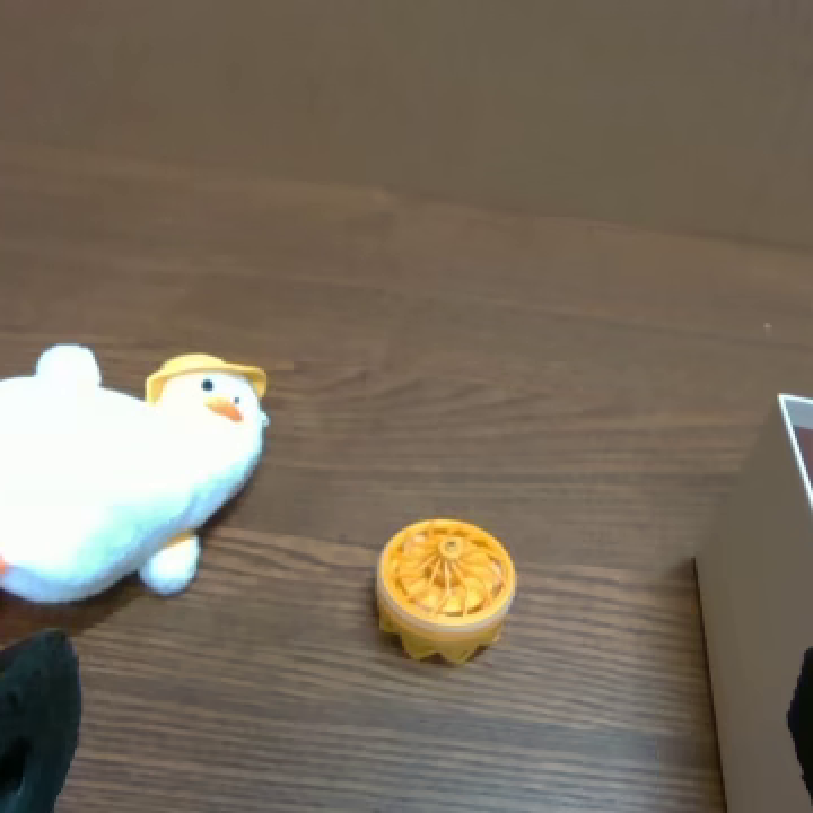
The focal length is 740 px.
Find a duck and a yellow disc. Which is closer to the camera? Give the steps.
Duck: pixel (68, 477), depth ≈ 23.6 cm
Yellow disc: pixel (446, 565), depth ≈ 27.6 cm
Compare the depths: 23.6 < 27.6
Closer: duck
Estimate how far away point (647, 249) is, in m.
0.571
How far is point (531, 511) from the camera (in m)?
0.336
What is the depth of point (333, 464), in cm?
34.4
